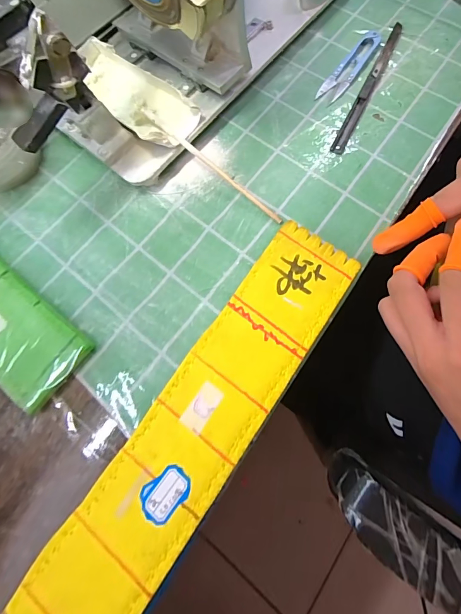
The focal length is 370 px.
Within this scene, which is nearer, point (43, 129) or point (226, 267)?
point (43, 129)

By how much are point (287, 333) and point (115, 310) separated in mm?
141

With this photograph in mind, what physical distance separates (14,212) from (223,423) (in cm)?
26.3

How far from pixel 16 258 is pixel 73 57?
183 mm

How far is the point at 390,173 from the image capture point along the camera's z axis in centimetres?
28.9

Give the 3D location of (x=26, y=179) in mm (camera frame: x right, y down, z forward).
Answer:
(-185, -128, 364)

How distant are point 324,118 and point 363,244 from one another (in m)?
0.132

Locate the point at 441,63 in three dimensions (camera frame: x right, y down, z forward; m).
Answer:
(0.213, -0.247, 0.290)

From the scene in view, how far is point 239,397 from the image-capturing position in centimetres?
27.1

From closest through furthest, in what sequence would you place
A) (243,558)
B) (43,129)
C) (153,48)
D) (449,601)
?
1. (43,129)
2. (449,601)
3. (153,48)
4. (243,558)

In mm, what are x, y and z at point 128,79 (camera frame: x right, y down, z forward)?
(-98, -222, 330)

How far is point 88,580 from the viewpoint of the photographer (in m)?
0.278

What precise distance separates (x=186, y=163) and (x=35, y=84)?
0.435ft

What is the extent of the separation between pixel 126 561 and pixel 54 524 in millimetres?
64

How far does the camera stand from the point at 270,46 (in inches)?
12.44

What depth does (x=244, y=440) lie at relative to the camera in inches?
10.51

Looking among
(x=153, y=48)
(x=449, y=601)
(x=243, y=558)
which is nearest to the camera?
(x=449, y=601)

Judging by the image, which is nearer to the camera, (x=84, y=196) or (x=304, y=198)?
(x=304, y=198)

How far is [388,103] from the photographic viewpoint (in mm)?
297

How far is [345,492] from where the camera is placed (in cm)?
31.6

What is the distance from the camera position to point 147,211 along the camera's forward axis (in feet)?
1.095

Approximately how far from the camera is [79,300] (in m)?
0.334

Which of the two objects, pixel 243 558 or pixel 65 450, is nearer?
pixel 65 450
